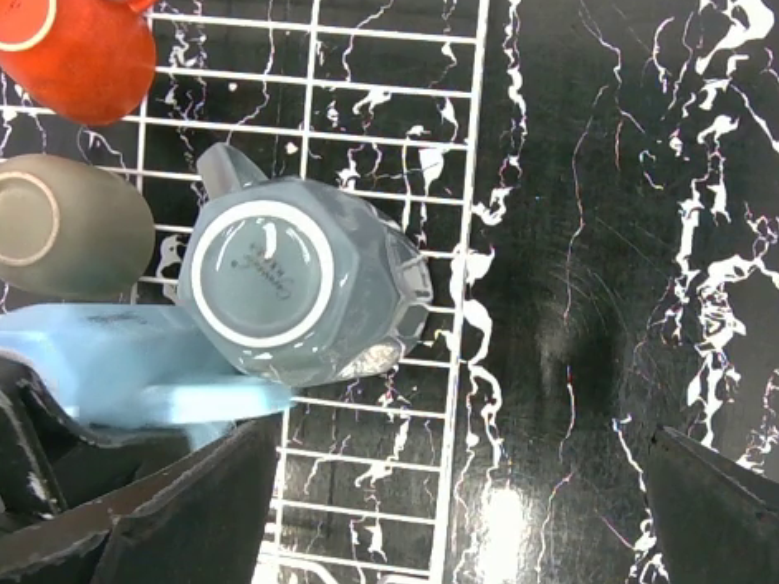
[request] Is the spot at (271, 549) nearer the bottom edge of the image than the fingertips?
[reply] yes
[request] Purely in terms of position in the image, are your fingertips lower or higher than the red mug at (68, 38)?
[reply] lower
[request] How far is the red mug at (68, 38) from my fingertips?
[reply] 0.259 metres
